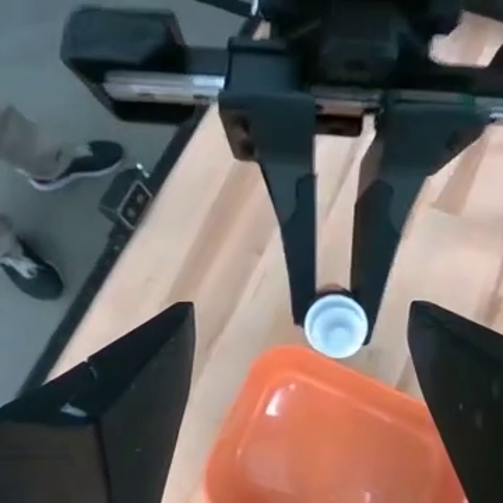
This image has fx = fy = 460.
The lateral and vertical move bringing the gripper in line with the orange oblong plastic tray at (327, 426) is 4 cm to the right and 25 cm down.
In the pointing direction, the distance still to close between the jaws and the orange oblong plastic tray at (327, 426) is 25 cm.
